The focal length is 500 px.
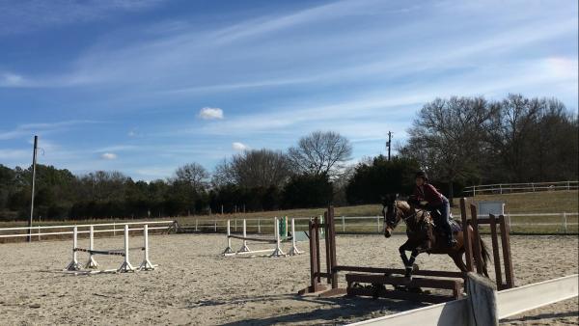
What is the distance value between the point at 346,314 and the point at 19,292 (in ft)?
24.7

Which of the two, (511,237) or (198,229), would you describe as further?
(198,229)

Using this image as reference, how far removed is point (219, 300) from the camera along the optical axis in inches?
378

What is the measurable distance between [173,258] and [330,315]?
11.5 m

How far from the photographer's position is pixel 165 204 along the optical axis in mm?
63469

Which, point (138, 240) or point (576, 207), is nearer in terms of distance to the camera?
point (138, 240)

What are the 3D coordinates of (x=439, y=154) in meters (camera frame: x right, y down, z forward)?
(13.14, -0.72, 43.62)

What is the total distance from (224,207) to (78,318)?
57306mm

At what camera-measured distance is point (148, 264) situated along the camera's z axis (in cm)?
1504

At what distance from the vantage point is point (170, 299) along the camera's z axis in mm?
9812

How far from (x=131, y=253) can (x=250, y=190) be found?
42.1 m

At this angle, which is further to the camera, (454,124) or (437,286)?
(454,124)

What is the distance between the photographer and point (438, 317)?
361 centimetres

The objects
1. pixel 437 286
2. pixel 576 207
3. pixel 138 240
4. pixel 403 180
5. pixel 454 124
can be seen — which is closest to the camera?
pixel 437 286

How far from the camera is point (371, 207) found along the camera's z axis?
48406 millimetres

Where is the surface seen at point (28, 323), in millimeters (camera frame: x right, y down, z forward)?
(-4096, 2521, 7816)

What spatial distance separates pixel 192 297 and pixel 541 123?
177ft

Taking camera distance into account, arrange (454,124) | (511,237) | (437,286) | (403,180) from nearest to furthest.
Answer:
(437,286) < (511,237) < (454,124) < (403,180)

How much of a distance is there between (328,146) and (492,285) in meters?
73.7

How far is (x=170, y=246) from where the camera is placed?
25141 mm

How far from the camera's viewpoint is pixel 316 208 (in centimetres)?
5556

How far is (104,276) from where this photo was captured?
13.8 metres

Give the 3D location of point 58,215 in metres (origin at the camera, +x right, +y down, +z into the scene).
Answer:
(-30.27, 6.89, 65.25)
